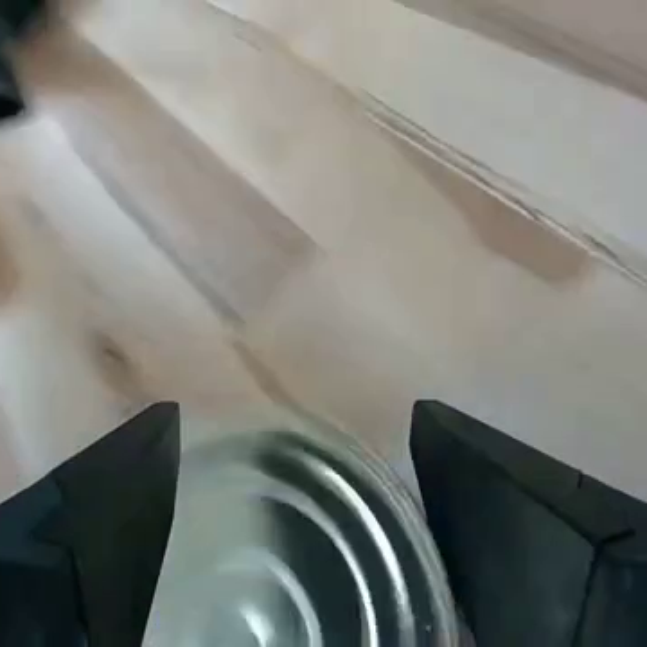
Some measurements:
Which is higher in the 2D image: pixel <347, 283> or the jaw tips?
Pixel <347, 283>

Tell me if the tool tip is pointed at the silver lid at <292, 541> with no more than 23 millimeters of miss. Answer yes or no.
No

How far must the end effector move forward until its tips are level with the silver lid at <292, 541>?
28 millimeters

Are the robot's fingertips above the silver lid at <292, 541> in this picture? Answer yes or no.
Yes

